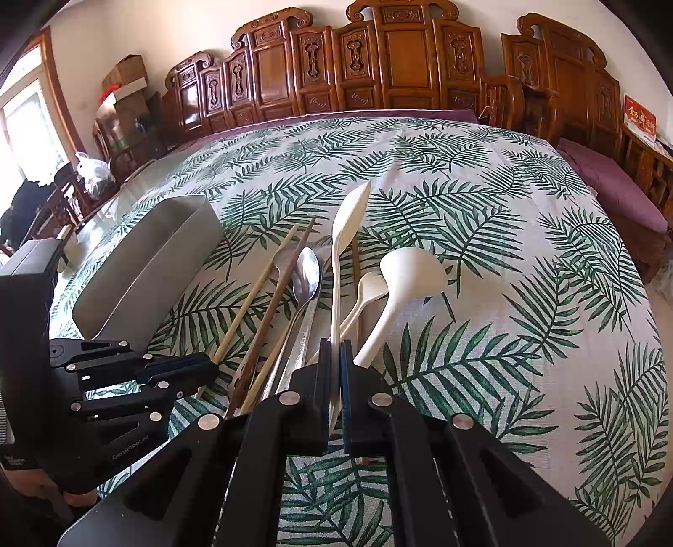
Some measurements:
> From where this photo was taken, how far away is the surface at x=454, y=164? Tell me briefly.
12.5 inches.
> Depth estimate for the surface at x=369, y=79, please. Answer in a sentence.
Its depth is about 36.0 inches.
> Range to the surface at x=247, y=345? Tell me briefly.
Looks like 7.4 inches.
